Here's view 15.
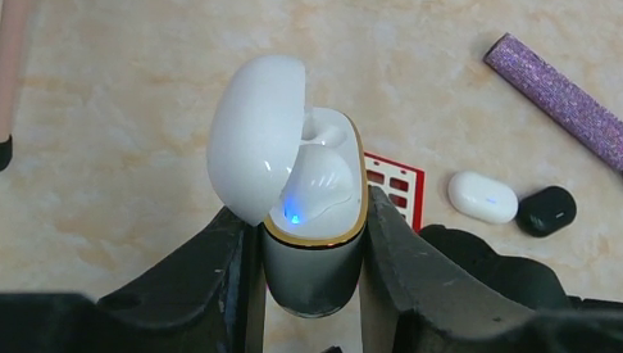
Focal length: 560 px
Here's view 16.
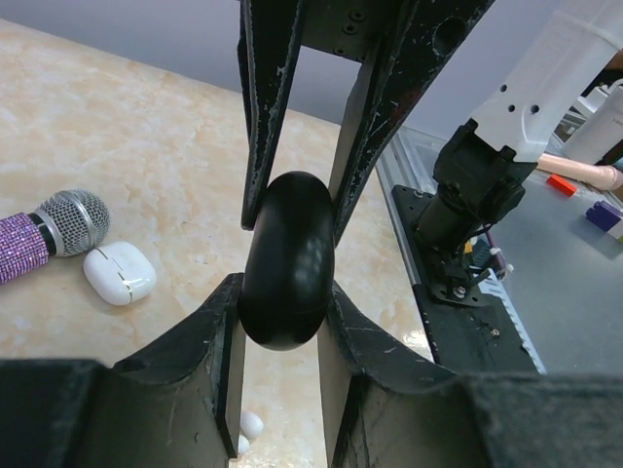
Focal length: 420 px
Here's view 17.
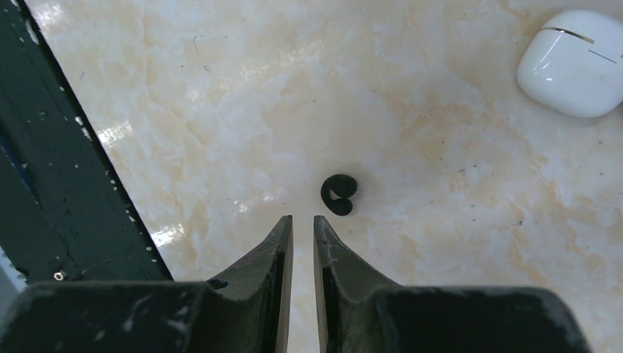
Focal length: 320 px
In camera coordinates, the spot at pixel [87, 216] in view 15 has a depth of 391 millimetres.
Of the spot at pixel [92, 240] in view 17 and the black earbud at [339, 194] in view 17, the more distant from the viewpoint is the spot at pixel [92, 240] in view 17.
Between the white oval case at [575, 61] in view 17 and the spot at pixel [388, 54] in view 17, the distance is 91 millimetres.
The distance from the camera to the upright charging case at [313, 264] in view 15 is 113 millimetres.
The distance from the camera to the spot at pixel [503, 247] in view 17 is 208 millimetres.
